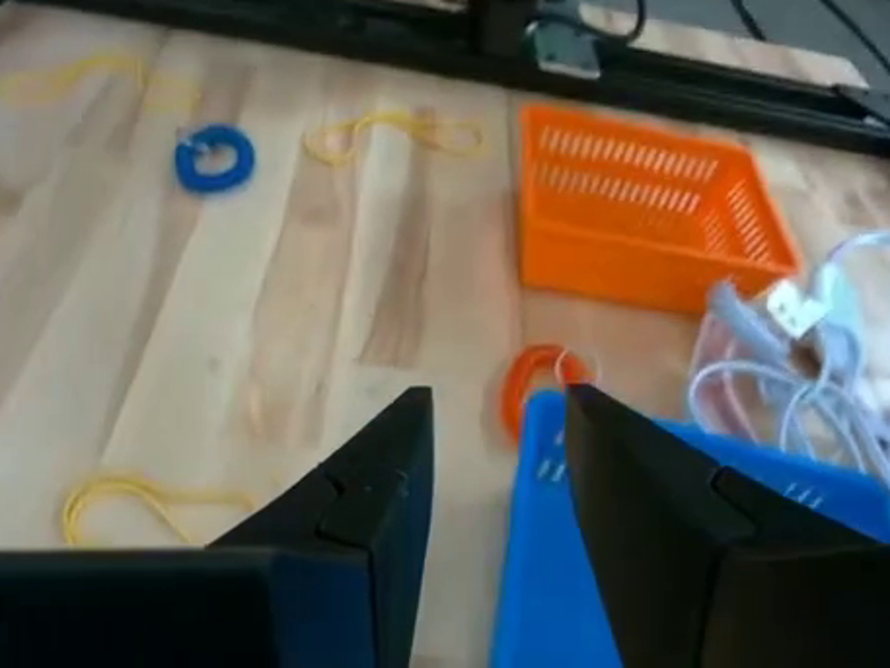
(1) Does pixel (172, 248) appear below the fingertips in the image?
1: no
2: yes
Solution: 1
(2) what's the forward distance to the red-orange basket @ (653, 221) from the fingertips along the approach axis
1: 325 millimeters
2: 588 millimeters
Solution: 1
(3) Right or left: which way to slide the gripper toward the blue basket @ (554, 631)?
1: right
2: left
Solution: 1
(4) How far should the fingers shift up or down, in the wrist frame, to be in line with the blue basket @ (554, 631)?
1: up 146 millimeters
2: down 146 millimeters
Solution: 2
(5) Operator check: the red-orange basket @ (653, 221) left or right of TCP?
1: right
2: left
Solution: 1
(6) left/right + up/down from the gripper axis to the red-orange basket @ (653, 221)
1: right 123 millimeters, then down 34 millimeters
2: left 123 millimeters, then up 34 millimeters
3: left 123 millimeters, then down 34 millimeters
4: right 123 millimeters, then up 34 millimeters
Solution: 1
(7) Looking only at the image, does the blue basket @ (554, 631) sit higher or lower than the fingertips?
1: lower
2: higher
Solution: 1
